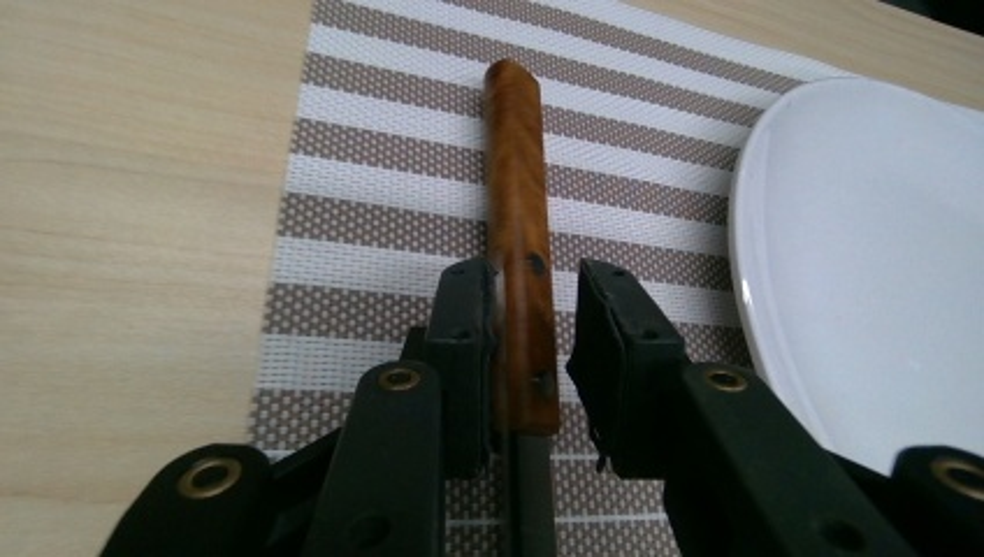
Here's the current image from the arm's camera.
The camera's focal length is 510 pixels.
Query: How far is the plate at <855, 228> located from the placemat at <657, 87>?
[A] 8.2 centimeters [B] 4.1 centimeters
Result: [A] 8.2 centimeters
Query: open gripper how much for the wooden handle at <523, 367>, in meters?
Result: 0.012 meters
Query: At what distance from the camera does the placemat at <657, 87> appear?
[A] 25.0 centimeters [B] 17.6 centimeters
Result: [B] 17.6 centimeters
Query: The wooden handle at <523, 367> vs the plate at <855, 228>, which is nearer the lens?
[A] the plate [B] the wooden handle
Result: [B] the wooden handle
